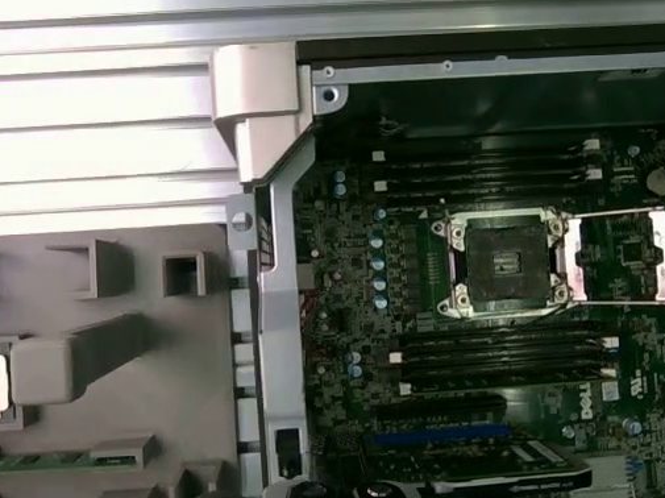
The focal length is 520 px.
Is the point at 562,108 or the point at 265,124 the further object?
the point at 562,108

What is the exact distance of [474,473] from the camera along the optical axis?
11.93 inches

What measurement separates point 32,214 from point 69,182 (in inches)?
1.39

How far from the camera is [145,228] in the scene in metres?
0.370

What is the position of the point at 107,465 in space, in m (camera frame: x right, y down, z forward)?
(-0.151, 0.145, 0.339)

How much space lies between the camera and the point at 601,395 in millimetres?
377

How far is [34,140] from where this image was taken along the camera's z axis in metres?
0.370

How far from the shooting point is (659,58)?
0.227 metres

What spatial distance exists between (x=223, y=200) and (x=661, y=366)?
335 millimetres

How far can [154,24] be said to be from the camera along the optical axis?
1.245ft

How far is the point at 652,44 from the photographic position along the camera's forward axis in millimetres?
226

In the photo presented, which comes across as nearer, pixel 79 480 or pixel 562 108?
pixel 562 108

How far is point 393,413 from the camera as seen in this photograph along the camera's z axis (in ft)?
1.191

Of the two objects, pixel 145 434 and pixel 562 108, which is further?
pixel 145 434

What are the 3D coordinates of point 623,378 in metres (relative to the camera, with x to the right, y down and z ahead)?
(0.205, 0.092, 0.378)

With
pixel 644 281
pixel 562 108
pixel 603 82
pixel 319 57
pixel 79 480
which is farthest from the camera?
pixel 644 281

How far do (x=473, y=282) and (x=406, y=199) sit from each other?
7.4 cm

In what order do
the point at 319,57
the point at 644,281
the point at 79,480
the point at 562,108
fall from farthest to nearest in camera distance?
the point at 644,281 > the point at 79,480 > the point at 562,108 > the point at 319,57

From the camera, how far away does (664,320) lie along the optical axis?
0.383 m

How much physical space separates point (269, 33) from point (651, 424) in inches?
15.51

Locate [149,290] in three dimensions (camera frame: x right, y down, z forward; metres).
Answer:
(-0.131, 0.030, 0.367)

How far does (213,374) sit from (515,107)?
0.859 feet

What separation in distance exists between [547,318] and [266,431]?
0.241 metres
